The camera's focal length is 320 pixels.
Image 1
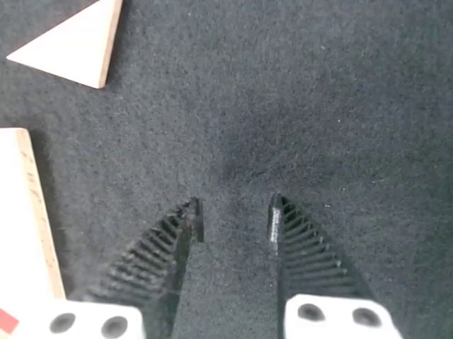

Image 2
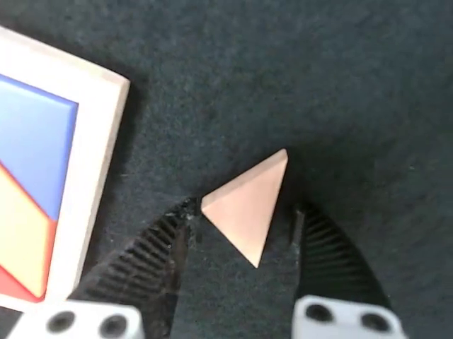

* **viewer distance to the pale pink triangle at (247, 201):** 0.11 m
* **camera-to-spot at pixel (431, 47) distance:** 0.09 m
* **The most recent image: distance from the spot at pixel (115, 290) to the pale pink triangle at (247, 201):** 0.05 m
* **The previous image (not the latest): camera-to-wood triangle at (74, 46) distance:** 0.11 m
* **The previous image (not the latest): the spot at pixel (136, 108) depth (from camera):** 0.13 m
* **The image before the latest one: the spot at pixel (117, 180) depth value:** 0.13 m
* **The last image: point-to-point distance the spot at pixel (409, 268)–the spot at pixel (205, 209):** 0.08 m
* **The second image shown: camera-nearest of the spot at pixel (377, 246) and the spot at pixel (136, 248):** The spot at pixel (136, 248)
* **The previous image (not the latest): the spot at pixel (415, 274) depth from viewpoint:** 0.14 m
